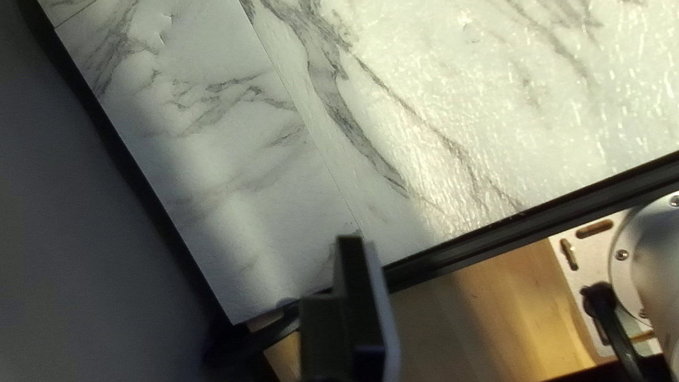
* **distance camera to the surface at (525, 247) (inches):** 23
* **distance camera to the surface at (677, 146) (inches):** 21
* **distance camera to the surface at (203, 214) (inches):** 25
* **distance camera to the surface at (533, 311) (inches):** 24
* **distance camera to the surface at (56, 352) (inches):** 19
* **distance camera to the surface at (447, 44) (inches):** 22
